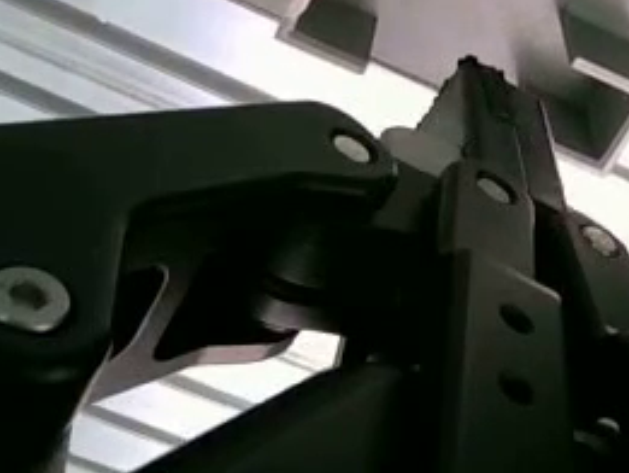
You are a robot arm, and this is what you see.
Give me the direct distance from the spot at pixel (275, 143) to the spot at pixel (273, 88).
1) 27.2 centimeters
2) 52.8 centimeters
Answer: 1) 27.2 centimeters
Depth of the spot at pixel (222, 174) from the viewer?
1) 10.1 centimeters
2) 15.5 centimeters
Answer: 1) 10.1 centimeters
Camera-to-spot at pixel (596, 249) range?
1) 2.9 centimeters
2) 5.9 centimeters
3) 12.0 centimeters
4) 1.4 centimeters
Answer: 3) 12.0 centimeters
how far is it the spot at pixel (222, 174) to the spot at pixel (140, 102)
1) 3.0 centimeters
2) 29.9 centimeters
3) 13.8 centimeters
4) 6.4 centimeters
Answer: 2) 29.9 centimeters
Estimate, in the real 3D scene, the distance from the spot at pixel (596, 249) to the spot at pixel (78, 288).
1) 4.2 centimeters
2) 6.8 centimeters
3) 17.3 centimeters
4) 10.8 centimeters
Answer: 2) 6.8 centimeters
